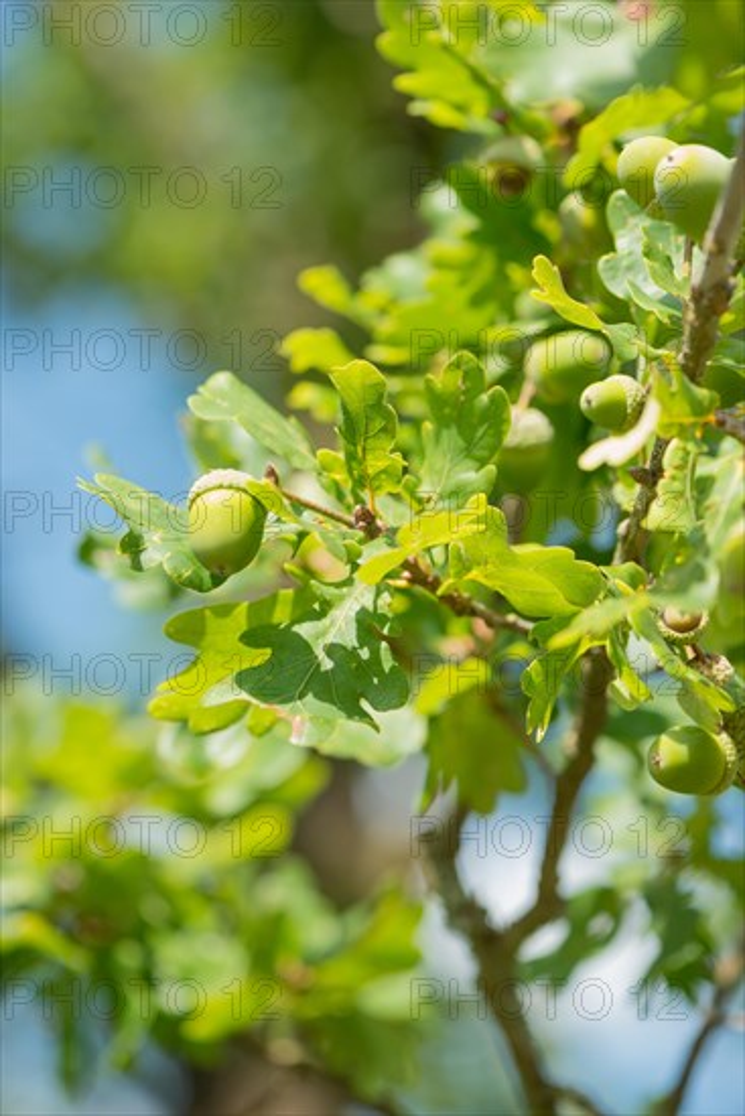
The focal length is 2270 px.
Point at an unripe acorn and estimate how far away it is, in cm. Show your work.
Pixel: (224, 522)
Edge pixels: (220, 469), (228, 577)
Span in pixels = sqrt((228 - 220)**2 + (577 - 469)**2) = 108 px
True span ~ 2.2 cm
Distance = focal length * true span / span in pixels = 2270 * 2.2 / 108 = 46.2 cm
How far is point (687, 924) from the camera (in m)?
0.632
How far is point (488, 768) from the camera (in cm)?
59.0
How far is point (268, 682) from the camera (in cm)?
46.9
